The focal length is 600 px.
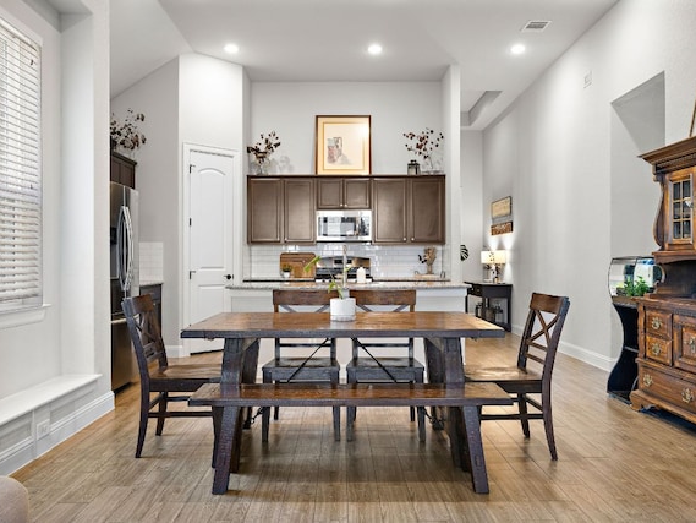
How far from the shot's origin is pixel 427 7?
581cm

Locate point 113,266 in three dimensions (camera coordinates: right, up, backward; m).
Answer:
(-1.92, -0.04, -4.89)

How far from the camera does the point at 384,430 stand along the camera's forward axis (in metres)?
3.78

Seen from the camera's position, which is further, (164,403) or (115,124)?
(115,124)

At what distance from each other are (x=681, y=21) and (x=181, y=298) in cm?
546

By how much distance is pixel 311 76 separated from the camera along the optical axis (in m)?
7.93

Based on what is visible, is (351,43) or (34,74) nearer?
(34,74)

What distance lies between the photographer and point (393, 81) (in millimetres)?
8093

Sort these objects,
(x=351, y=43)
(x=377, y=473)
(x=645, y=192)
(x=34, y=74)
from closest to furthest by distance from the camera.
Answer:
(x=377, y=473) → (x=34, y=74) → (x=645, y=192) → (x=351, y=43)

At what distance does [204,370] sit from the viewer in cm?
345

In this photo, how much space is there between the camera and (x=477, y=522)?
8.00ft

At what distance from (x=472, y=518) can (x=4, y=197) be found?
296 centimetres

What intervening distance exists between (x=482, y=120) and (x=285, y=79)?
3742 millimetres

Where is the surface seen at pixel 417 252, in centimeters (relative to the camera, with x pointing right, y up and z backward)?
(95, 12, -811)

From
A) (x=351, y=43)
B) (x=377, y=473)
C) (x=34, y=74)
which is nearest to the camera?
(x=377, y=473)

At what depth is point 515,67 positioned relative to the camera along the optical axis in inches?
295

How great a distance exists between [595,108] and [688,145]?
2.53m

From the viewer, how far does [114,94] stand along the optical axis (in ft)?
22.9

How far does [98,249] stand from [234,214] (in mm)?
3379

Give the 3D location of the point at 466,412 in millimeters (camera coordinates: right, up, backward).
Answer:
(558, -708, -2812)

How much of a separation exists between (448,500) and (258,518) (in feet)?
2.75

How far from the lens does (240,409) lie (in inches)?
117

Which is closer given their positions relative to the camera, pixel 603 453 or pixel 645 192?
pixel 603 453
